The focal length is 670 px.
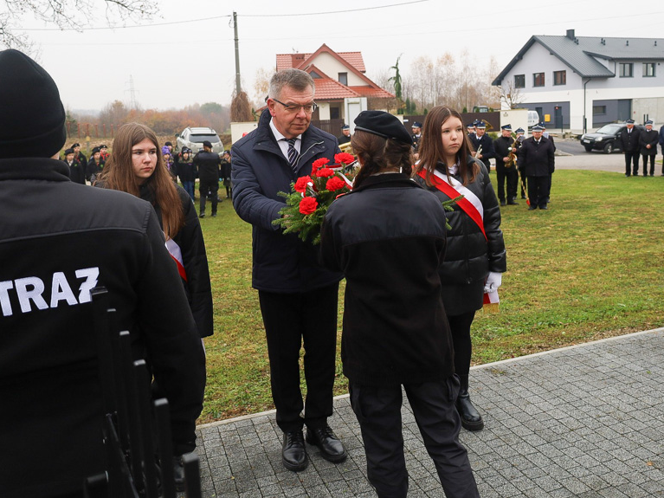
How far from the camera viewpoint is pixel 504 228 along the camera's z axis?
44.0 feet

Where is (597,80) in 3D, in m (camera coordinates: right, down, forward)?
(24.48, -15.55, 62.12)

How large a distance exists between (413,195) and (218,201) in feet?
62.4

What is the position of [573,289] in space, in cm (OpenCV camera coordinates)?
(289, 49, 807)

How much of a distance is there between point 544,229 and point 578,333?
6870mm

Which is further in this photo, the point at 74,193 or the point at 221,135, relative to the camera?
the point at 221,135

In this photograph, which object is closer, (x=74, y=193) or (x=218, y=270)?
(x=74, y=193)

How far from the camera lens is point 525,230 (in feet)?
42.4

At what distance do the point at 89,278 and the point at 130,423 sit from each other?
0.58 m

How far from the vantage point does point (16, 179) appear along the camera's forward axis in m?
1.80

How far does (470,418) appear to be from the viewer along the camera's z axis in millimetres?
4439

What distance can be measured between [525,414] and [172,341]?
10.7 feet

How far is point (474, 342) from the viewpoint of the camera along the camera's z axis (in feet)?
20.5

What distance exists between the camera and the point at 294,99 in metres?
3.90

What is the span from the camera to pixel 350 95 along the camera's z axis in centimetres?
4522

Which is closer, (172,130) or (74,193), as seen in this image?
(74,193)

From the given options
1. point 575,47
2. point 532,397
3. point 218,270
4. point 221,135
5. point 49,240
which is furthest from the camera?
point 575,47

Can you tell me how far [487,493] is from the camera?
3.66 metres

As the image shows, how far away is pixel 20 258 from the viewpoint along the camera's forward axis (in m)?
1.73

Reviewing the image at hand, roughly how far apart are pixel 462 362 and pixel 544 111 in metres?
65.8

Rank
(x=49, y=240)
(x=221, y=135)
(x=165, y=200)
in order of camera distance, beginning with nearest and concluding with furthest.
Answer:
1. (x=49, y=240)
2. (x=165, y=200)
3. (x=221, y=135)

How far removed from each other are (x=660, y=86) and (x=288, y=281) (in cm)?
7222

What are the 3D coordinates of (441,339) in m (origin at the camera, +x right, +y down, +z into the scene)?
(0.51, 0.43, 3.17)
